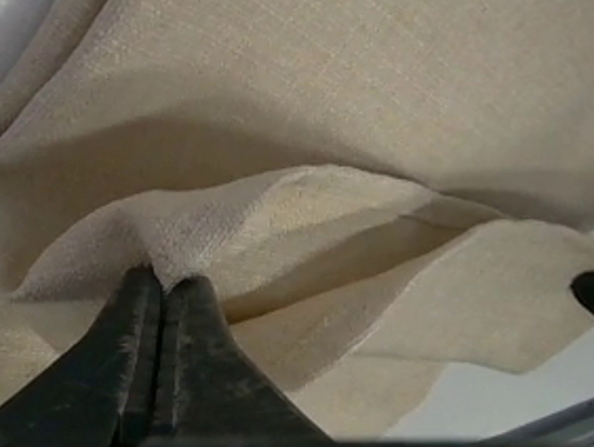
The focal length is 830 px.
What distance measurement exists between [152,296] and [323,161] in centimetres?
9.9

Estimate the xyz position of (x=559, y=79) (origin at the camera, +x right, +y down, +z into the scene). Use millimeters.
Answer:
(78, -44, 257)

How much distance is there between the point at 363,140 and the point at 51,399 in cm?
14.8

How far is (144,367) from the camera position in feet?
0.319

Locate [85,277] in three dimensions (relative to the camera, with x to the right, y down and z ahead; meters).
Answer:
(-0.042, 0.011, 0.161)

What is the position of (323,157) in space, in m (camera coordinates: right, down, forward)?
(0.006, -0.017, 0.216)

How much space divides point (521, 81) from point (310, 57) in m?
0.081

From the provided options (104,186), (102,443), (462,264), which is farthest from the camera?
(462,264)

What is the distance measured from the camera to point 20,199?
0.167 metres

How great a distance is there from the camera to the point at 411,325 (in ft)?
0.929

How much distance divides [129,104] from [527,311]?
0.646 ft

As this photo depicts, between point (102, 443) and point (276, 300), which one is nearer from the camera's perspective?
point (102, 443)

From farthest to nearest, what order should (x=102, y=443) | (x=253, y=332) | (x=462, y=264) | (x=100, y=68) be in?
(x=462, y=264), (x=253, y=332), (x=100, y=68), (x=102, y=443)

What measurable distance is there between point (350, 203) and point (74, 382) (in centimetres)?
13.9

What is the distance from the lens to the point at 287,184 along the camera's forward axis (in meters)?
0.197

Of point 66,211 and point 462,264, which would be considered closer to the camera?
point 66,211

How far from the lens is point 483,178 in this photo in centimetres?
26.4

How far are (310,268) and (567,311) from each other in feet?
0.471

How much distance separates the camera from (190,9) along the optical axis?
16.4 cm

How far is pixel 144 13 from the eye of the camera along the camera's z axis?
0.158 m

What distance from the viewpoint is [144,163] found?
0.604 feet

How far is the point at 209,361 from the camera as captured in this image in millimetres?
99

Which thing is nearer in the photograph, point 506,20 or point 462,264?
point 506,20
